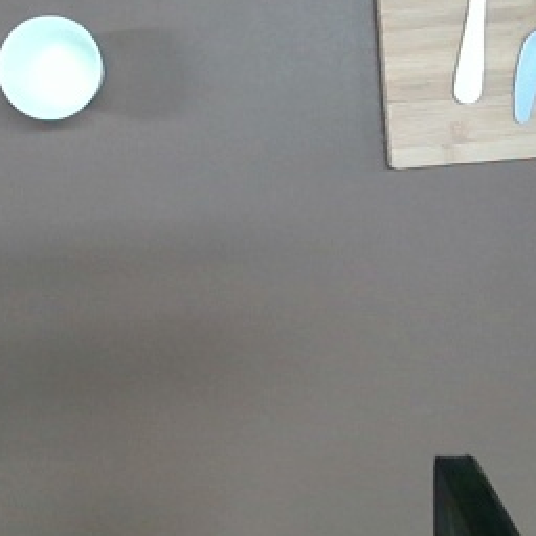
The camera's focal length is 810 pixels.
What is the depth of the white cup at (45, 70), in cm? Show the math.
True size ≈ 7.8 cm
Endpoints: (12, 104), (86, 30)
Apparent size = √((86 − 12)² + (104 − 30)²) = 105 px
Distance from the camera = focal length × true size ÷ apparent size = 810 × 7.8 ÷ 105 = 60.2 cm
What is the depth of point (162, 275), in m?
0.690
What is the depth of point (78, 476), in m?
0.703
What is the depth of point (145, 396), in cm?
69.8
